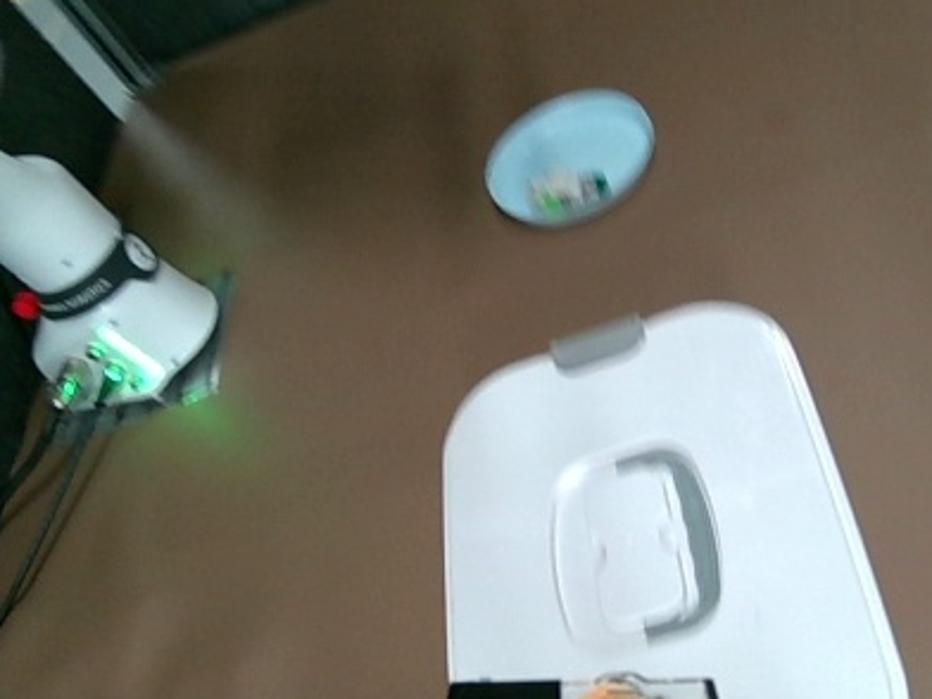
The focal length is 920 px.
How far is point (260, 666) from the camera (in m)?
0.759
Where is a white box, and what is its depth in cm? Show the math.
Pixel: (647, 536)
Opposite edges: (452, 661), (857, 531)
Size in pixels = sqrt((857 - 452)**2 + (661 - 531)**2) = 425 px
Real size ~ 23.6 cm
Distance from the camera = focal length * real size / size in pixels = 920 * 23.6 / 425 = 51.1 cm
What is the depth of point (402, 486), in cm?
81.7
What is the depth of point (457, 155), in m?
1.077
